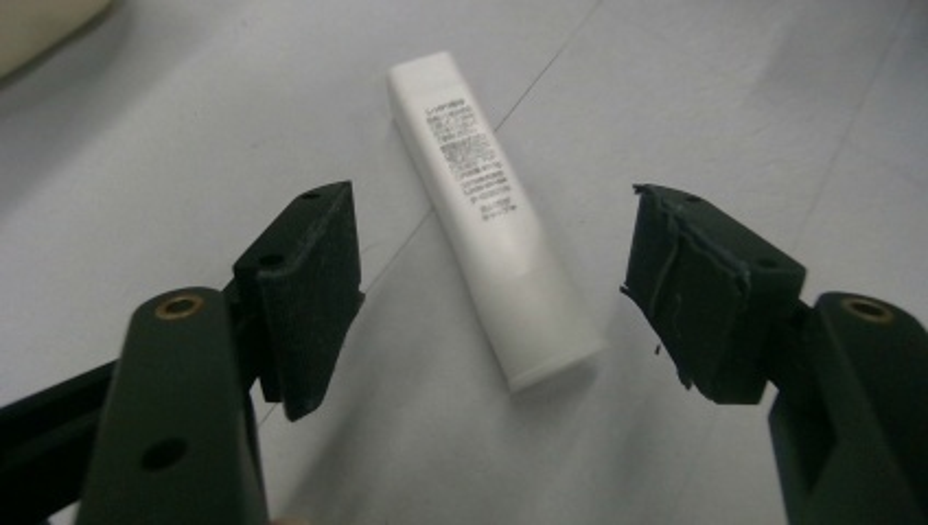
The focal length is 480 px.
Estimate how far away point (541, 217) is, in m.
0.136
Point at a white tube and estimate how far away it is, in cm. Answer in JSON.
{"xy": [543, 333], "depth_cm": 10.1}
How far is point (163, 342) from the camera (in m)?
0.066
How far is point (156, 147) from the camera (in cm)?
13.5
